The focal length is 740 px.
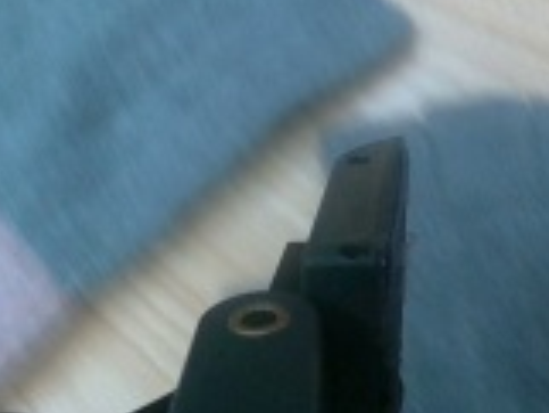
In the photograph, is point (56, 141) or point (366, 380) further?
point (56, 141)

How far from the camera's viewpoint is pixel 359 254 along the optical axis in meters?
0.08

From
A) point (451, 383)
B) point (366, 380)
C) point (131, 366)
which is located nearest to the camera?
point (366, 380)

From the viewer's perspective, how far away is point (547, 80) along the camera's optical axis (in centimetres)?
17.5

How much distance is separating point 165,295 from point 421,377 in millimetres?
60

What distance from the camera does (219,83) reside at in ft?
0.58

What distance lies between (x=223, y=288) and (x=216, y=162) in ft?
0.09

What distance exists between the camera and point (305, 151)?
0.18 meters

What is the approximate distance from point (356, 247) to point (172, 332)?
0.10 metres

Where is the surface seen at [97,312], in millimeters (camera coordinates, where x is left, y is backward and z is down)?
(38, -175, 23)

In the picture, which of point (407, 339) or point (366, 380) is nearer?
point (366, 380)

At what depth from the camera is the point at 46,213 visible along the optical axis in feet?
0.56

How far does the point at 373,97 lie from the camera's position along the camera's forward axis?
0.18 m

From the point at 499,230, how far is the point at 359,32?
60 millimetres

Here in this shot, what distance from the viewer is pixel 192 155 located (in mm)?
172

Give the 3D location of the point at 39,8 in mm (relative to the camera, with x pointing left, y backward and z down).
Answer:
(57, -198, -50)

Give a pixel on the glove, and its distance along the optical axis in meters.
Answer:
(520, 325), 0.147 meters

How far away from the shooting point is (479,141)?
166 mm
